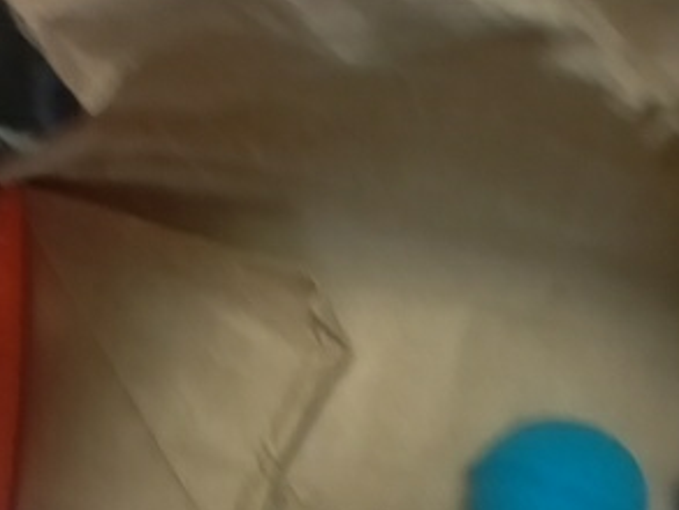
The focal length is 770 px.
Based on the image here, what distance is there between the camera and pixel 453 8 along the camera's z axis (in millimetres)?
100

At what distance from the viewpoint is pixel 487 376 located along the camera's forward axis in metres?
0.199

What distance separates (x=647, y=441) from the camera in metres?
0.191

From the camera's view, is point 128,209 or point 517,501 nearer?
point 517,501

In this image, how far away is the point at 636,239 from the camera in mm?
194

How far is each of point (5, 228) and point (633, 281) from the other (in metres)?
0.163

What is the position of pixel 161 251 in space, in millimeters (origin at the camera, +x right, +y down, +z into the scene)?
(-48, -1, 205)

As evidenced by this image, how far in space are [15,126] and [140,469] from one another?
0.394 ft

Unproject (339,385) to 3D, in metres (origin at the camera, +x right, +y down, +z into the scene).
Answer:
(0.000, 0.034, 0.199)

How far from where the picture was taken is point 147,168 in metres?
0.204

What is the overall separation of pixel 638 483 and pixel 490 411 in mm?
44

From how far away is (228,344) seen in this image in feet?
0.653

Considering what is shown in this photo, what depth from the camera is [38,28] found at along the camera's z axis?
0.308ft

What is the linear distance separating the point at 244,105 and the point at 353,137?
2.7cm

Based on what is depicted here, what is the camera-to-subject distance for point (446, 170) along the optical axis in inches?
7.64

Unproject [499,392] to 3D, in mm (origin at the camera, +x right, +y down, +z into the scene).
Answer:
(42, 36, 198)

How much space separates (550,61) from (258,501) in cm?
13.1

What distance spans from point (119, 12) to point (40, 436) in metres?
0.135

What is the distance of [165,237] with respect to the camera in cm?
20.6
